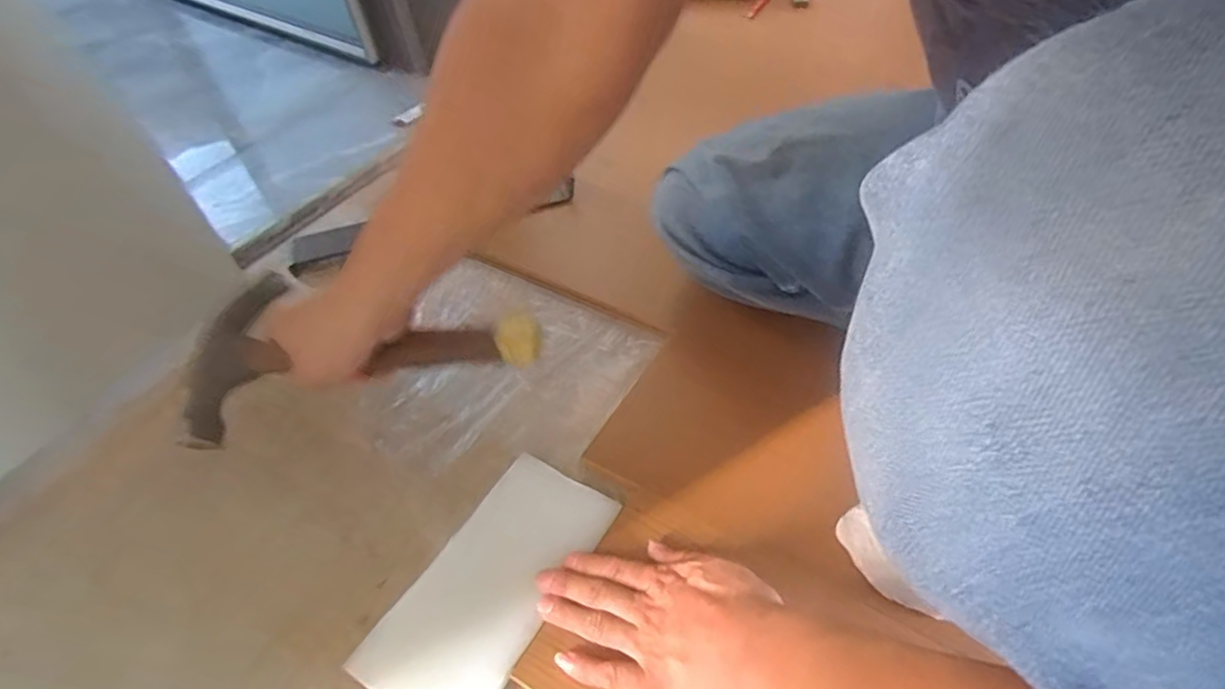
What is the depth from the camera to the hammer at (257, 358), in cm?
51.7
